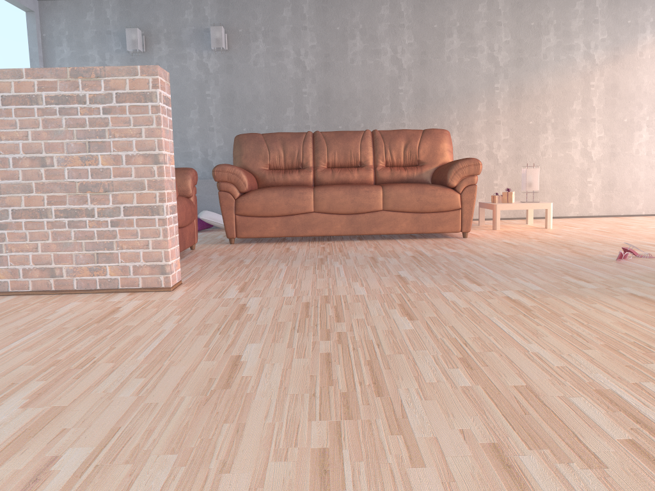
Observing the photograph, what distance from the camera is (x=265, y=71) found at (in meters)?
6.16

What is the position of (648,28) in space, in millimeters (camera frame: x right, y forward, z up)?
(3481, 6155, 2356)

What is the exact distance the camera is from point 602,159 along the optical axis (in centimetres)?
632

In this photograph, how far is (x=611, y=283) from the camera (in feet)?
8.69

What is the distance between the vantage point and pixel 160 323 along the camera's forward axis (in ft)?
6.96

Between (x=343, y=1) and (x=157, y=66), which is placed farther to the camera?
(x=343, y=1)

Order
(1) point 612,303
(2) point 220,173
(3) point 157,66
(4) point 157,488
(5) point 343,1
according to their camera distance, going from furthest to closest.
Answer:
(5) point 343,1 > (2) point 220,173 > (3) point 157,66 > (1) point 612,303 > (4) point 157,488

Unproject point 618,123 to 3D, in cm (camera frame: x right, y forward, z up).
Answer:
(322, 627, 135)

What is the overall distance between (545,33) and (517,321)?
16.9ft

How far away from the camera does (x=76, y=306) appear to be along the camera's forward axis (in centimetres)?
244

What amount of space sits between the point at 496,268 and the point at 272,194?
6.73ft

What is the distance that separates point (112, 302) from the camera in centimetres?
250

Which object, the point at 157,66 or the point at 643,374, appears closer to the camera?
the point at 643,374

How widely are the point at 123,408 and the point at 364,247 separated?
299 cm

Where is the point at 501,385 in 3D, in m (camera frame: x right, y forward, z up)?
(0.43, 1.41, -0.35)

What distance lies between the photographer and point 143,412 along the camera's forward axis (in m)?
1.30

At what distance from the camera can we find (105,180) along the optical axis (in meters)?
2.66

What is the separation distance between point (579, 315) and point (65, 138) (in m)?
2.34

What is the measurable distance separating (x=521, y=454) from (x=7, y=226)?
2.53 metres

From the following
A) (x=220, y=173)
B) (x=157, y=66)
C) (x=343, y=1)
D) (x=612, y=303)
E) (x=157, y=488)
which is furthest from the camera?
(x=343, y=1)

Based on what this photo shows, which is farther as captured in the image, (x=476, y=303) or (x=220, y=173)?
(x=220, y=173)

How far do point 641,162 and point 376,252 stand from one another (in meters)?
4.08

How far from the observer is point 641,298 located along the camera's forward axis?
2.32 metres
